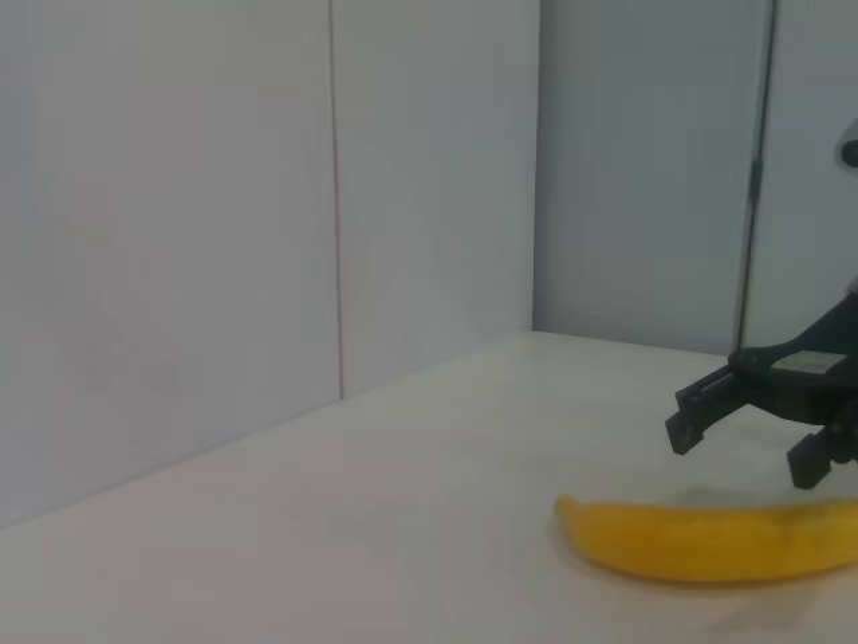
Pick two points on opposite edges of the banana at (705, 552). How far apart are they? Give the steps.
Physical size ≈ 3.7 cm
Endpoints: (705, 581), (706, 509)
Size in the image = √((706 - 705)² + (581 - 509)²) = 72 px
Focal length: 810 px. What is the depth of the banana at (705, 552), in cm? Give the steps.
Depth = focal length · physical size / size in the image = 810 · 3.7 / 72 = 41.6 cm
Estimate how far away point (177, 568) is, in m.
0.440
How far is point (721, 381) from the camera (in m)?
0.471
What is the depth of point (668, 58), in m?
0.891
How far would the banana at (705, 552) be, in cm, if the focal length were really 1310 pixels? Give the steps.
Depth = focal length · physical size / size in the image = 1310 · 3.7 / 72 = 67.3 cm
